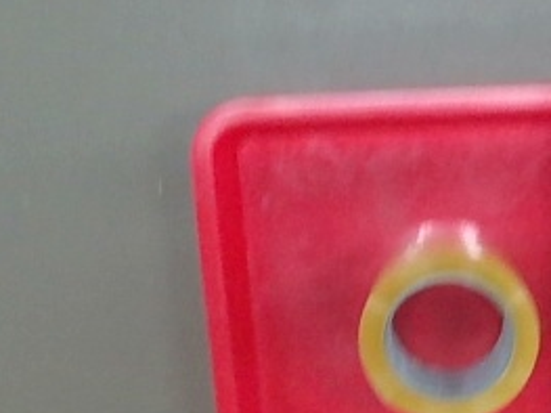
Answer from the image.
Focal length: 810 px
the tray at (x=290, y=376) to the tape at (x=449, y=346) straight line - 11.1 centimeters
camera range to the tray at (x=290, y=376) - 56.0 centimeters
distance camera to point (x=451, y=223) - 52.3 centimeters
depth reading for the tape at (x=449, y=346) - 53.5 centimeters
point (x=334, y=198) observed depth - 53.4 centimeters
